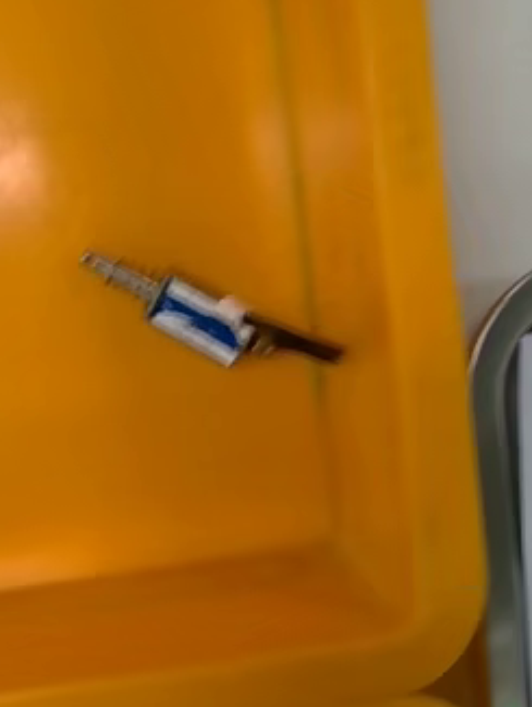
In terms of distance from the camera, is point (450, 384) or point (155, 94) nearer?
point (450, 384)

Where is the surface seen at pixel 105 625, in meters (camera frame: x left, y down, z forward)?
(0.044, 0.076, 0.229)

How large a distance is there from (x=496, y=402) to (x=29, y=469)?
13.9 centimetres

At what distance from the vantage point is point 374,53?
195mm

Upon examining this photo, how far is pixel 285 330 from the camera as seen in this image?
0.241 meters

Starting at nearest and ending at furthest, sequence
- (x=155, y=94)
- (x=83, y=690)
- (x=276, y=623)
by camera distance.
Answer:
1. (x=83, y=690)
2. (x=276, y=623)
3. (x=155, y=94)

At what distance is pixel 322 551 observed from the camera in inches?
10.46

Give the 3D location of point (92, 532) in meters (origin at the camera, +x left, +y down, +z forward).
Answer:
(0.054, 0.056, 0.257)

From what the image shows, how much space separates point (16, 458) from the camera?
0.829ft

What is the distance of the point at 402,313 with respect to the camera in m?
0.199

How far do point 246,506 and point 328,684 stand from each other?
2.86 inches

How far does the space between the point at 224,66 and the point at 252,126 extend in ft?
0.062

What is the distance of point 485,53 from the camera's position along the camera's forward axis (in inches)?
10.47

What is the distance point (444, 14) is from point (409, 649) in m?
0.181

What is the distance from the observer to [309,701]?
0.202m

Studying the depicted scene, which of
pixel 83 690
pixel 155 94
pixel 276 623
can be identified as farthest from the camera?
pixel 155 94

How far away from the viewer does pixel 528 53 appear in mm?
268

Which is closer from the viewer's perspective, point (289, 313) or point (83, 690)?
point (83, 690)

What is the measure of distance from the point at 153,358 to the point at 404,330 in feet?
0.287

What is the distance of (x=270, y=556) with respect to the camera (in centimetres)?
26.5

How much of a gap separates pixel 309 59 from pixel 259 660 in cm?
16.2

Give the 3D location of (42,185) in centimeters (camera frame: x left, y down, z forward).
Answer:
(6.6, -4.9, 25.0)
